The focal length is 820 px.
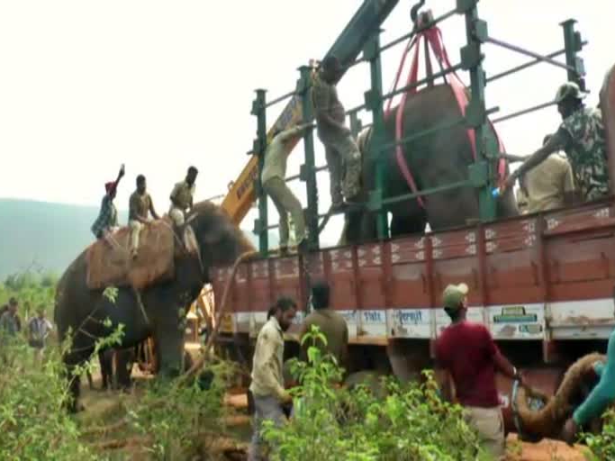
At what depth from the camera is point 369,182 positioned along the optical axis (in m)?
8.57

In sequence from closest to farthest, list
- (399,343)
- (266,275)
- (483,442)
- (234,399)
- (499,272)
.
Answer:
1. (483,442)
2. (499,272)
3. (399,343)
4. (266,275)
5. (234,399)

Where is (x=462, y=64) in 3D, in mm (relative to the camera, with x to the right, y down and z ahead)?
(1313, -1408, 6944)

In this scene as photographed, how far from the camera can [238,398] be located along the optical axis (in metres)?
10.6

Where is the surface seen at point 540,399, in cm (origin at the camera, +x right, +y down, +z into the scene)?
(150, 109, 527)

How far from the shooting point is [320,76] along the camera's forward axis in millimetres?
8719

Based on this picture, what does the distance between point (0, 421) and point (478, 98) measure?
4551 mm

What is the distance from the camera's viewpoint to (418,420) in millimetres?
4013

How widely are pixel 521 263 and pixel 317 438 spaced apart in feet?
7.90

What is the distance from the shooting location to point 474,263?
5.94 metres

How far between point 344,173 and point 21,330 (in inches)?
171

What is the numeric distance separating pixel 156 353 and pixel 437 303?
18.7 feet

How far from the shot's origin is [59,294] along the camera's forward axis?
432 inches

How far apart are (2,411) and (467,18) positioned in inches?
192

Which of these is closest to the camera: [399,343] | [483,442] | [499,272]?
[483,442]

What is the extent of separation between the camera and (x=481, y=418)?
4830 mm

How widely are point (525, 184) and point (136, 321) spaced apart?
232 inches

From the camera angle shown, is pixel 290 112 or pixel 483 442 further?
pixel 290 112

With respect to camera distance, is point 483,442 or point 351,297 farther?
point 351,297

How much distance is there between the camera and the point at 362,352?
747 centimetres

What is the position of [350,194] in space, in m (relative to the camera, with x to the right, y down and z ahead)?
(0.45, -0.38, 8.49)

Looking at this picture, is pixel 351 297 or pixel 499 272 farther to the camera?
pixel 351 297

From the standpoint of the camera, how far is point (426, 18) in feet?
26.5
